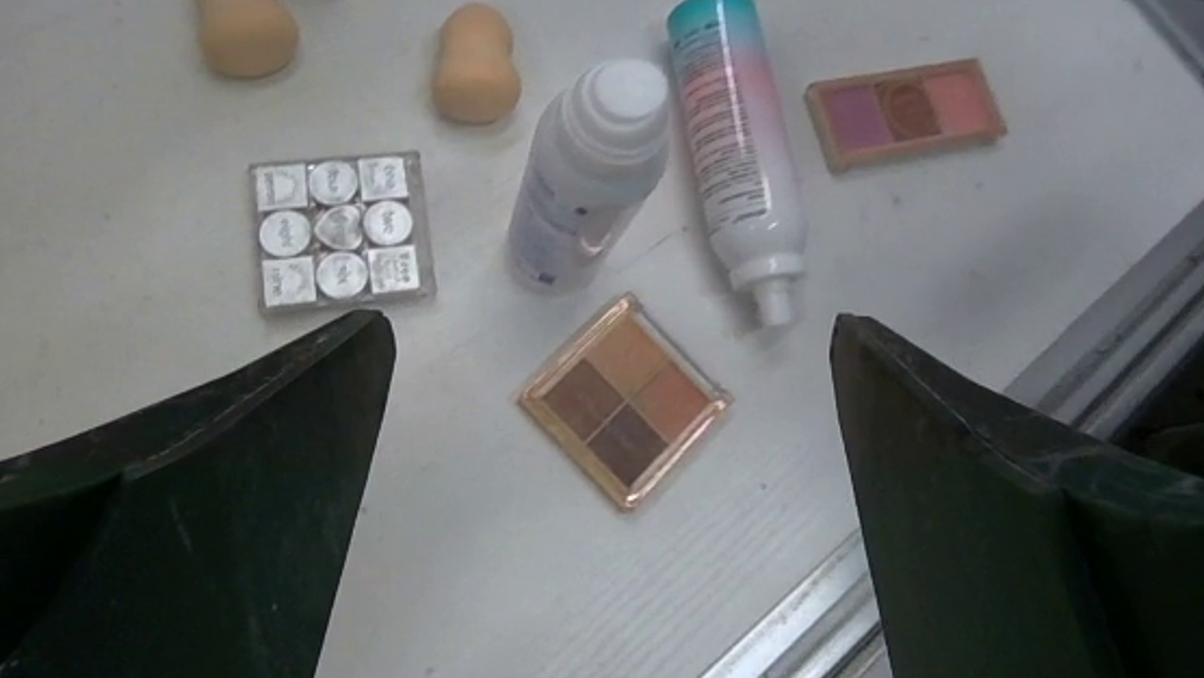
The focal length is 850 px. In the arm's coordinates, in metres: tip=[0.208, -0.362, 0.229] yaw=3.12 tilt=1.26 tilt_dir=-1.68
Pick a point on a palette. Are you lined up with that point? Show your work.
Palette: pixel (622, 401)
Where the gripper would land if it went straight down: (488, 462)
Error right in the image ≈ 0.054 m
Error up in the image ≈ 0.026 m
Image right, in the arm's axes = (cos(yaw), sin(yaw)) = (cos(3.12), sin(3.12)) = (-1.000, 0.022)
Image up, in the arm's axes = (-sin(yaw), cos(yaw)) = (-0.022, -1.000)
Move = error right × image right + error up × image up = 0.054 × (-1.000, 0.022) + 0.026 × (-0.022, -1.000) = (-0.055, -0.025) m
Goal = tip + move = (0.208, -0.362) + (-0.055, -0.025) = (0.153, -0.387) m
Length of the move = √((-0.055)² + (-0.025)²) = 0.060 m
Lined up (within 0.02 m)? 0.060 ≥ 0.02, so no
